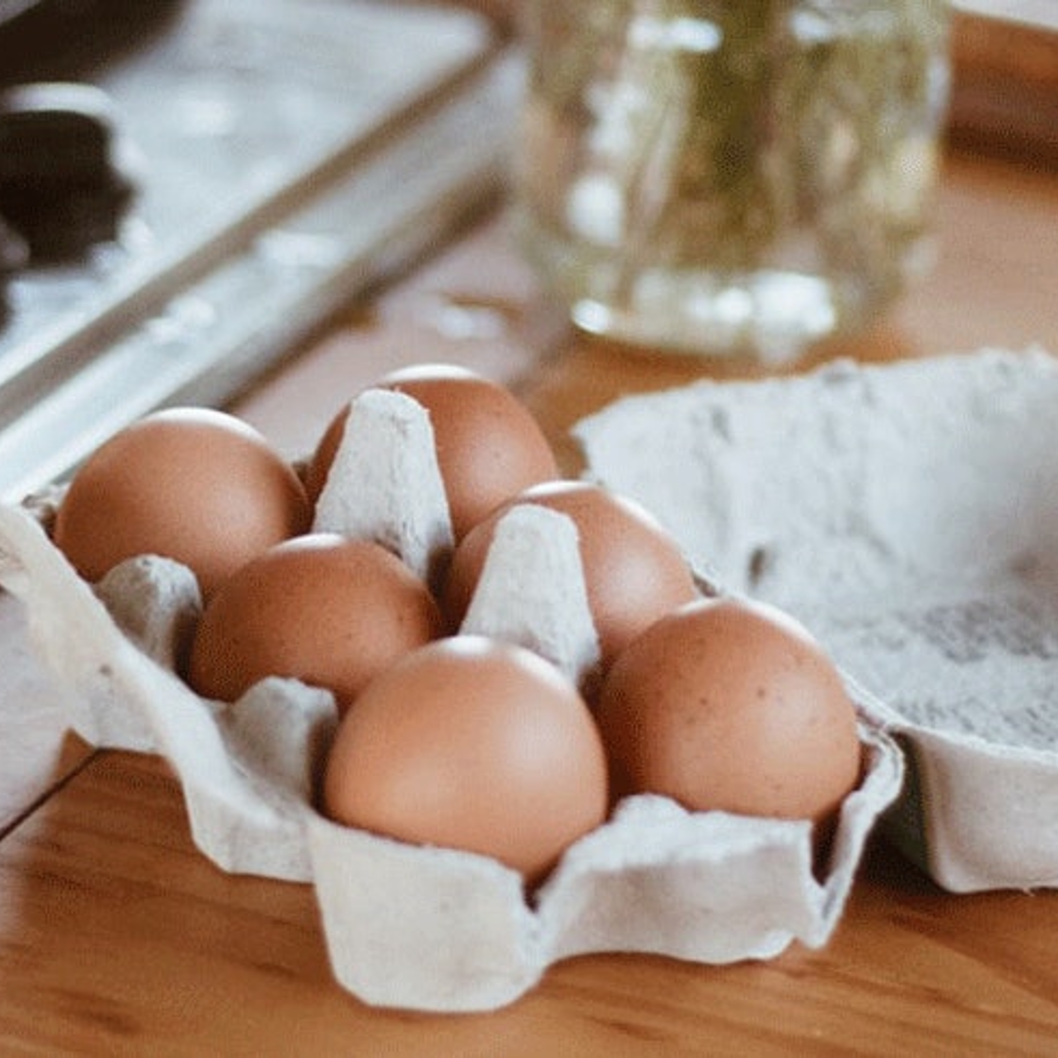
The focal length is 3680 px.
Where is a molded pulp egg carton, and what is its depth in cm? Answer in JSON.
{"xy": [285, 744], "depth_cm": 60.1}
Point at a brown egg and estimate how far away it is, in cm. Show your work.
Location: (470, 755)
Edges: (335, 740), (606, 774)
Size in pixels = sqrt((606 - 335)^2 + (774 - 740)^2) = 273 px
Actual size ≈ 4.3 cm
Distance = focal length * actual size / size in pixels = 3680 * 4.3 / 273 = 58.0 cm
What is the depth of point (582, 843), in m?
0.59
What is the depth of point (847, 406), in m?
0.75
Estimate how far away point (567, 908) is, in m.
0.59
